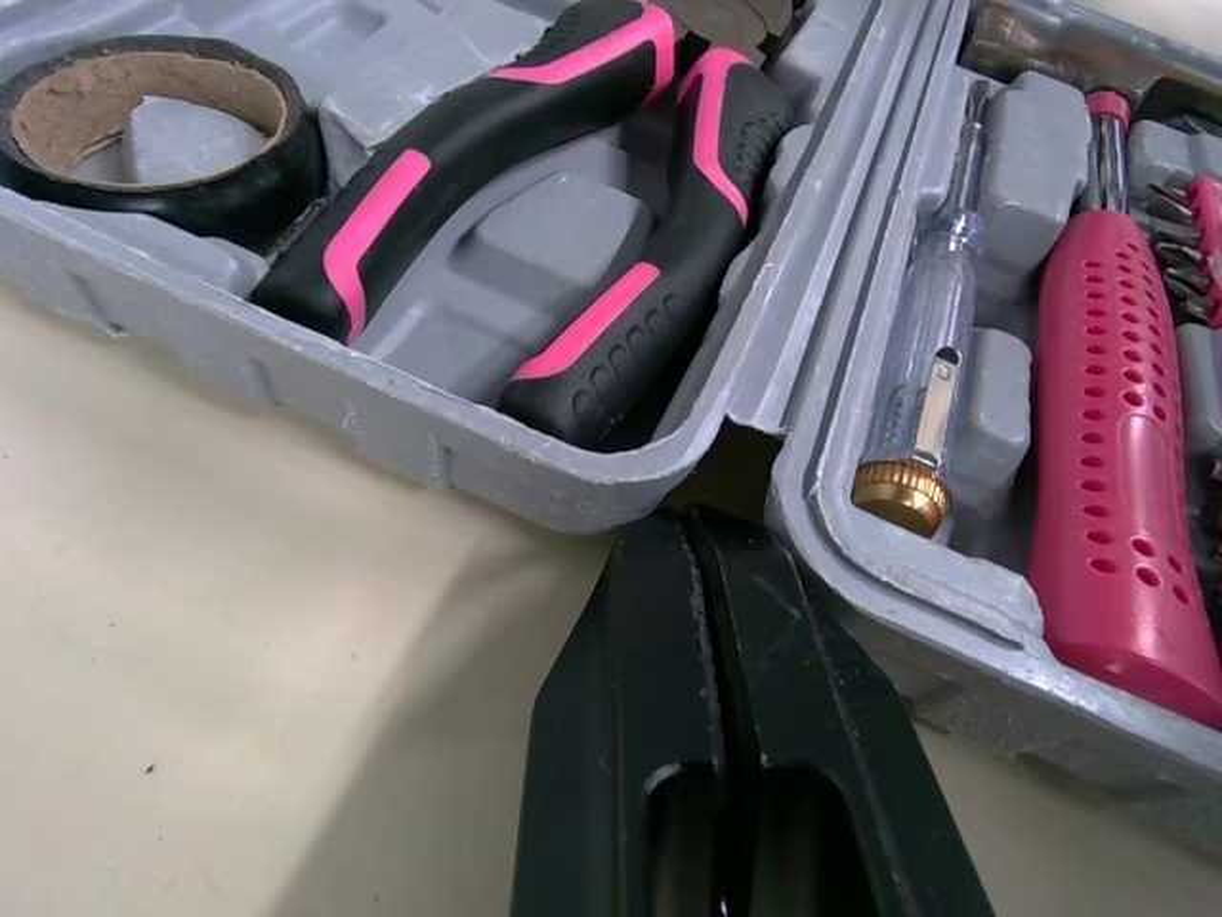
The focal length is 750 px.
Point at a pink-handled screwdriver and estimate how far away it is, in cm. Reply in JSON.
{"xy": [1125, 438], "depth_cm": 10.1}
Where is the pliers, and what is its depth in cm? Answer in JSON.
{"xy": [650, 266], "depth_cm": 9.8}
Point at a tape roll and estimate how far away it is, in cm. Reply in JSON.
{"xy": [268, 180], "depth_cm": 10.1}
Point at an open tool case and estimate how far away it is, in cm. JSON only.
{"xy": [451, 459], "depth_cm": 8.5}
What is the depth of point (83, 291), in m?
0.09
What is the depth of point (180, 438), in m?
0.09
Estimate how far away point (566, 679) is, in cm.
6.7
